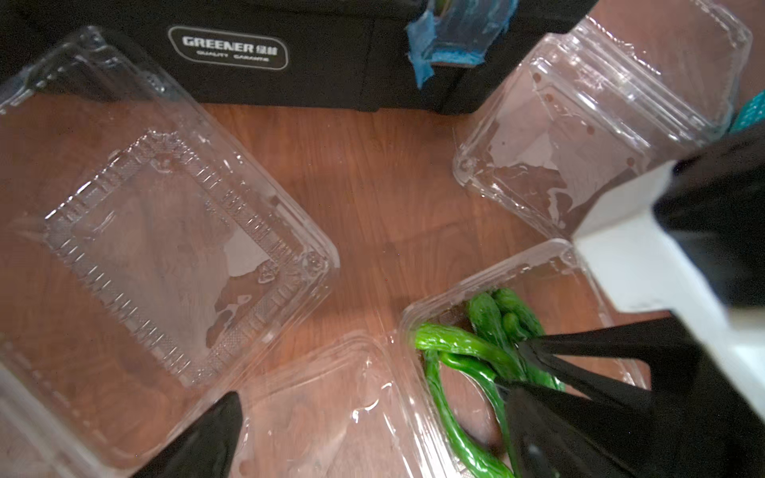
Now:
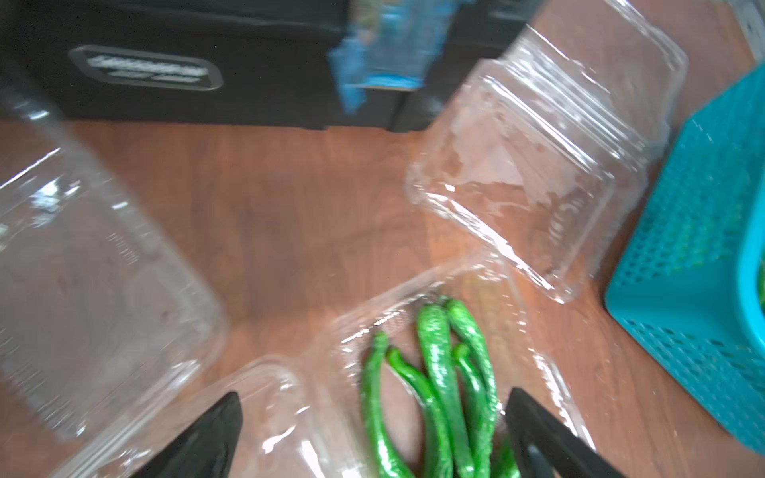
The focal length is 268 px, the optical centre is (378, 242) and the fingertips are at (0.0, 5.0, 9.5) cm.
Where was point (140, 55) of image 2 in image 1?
[224, 33]
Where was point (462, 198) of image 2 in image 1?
[510, 179]
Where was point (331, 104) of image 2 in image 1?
[391, 83]
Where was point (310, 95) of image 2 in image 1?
[372, 74]
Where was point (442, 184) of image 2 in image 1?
[489, 165]
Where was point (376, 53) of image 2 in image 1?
[446, 28]
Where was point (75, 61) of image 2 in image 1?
[172, 40]
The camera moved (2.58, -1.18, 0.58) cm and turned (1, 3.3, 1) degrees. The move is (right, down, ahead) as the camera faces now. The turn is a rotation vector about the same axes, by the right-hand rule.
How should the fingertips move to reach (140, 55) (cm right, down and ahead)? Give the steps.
Same point in image 1: (224, 33)
Lens distortion: small
Corrected for the turn = (224, 33) rotated by (-1, -3.3, -1) degrees = (201, 36)
Shift in x = 201 - 140 = 61 px
Pixels from centre = 201 - 378 = -177 px
Depth = (focal length · move right - pixels from centre · move ahead) / shift = (268 · 2.58 - (-177) · 0.58) / 61 = (691.44 - (-102.66)) / 61 = 794.1 / 61 = 13.0 cm
Right of the camera ≈ -11.6 cm
Down from the camera ≈ -8.6 cm
From the fingertips = (right, down, depth) - fingertips = (-11.6, -8.6, 13.0) - (0.0, 5.0, 9.5) = (-11.6, -13.6, 3.5) cm
Is that point where the fingertips would close? no
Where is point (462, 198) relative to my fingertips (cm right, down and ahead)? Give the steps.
Same point in image 1: (510, 179)
Lens distortion: small
Corrected for the turn = (510, 179) rotated by (-1, -3.3, -1) degrees = (490, 183)
Shift in x = 490 - 462 = 28 px
Pixels from centre = 490 - 378 = 112 px
Depth = (focal length · move right - pixels from centre · move ahead) / shift = (268 · 2.58 - 112 · 0.58) / 28 = (691.44 - 64.96) / 28 = 626.48 / 28 = 22.4 cm
Right of the camera ≈ 7.0 cm
Down from the camera ≈ -3.5 cm
From the fingertips = (right, down, depth) - fingertips = (7.0, -3.5, 22.4) - (0.0, 5.0, 9.5) = (7.0, -8.5, 12.9) cm
Is that point where the fingertips would close? no
